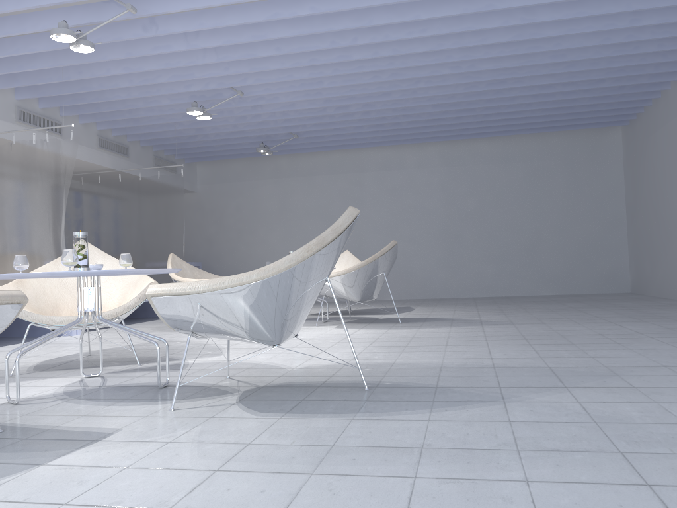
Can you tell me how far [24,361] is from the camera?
12.3 ft

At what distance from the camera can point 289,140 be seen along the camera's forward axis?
8860 millimetres

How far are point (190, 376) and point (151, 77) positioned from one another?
3.97 meters

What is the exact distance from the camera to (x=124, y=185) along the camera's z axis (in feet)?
25.8

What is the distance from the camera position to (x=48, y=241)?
552 cm

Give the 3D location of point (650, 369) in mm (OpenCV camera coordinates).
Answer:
(1383, 512, 2601)

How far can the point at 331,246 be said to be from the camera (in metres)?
2.27

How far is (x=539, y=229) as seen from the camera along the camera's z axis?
361 inches

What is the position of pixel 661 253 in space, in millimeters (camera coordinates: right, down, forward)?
(4075, -4, 7397)

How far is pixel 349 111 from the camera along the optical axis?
7.24m

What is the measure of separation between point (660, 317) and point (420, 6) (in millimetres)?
3242

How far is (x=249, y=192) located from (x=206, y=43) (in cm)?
526

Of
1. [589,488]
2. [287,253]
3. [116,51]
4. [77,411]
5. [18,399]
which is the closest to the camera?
[589,488]

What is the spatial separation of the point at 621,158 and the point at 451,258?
9.73 feet

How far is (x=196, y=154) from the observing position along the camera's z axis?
9.56 m

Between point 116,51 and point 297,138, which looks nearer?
point 116,51

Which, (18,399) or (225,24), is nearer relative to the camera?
(18,399)

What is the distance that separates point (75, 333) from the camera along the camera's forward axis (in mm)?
5428

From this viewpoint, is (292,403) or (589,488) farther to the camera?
(292,403)

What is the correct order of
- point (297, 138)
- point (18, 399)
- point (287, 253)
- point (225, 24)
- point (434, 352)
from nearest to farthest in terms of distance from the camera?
point (18, 399)
point (434, 352)
point (225, 24)
point (297, 138)
point (287, 253)

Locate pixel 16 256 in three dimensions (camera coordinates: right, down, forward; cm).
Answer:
(-148, 1, 271)

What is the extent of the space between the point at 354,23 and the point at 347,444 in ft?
12.8

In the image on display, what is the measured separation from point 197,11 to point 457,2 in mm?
2045
